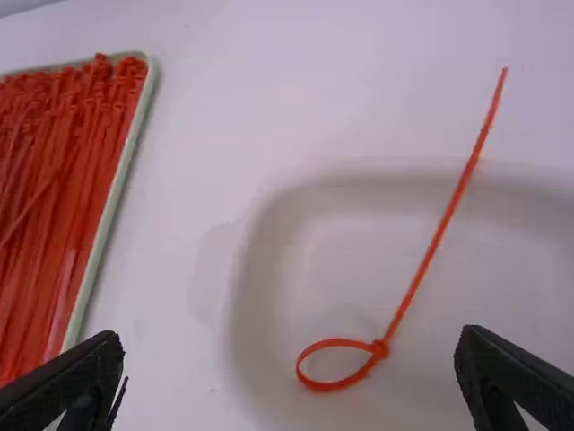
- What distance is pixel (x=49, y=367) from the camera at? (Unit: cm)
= 7.2
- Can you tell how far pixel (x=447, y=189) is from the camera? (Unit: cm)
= 19.2
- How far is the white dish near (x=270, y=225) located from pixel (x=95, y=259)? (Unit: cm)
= 16.0
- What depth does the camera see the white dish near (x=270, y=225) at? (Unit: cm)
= 21.4
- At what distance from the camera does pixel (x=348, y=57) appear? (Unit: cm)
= 26.8
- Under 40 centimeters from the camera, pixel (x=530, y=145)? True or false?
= true
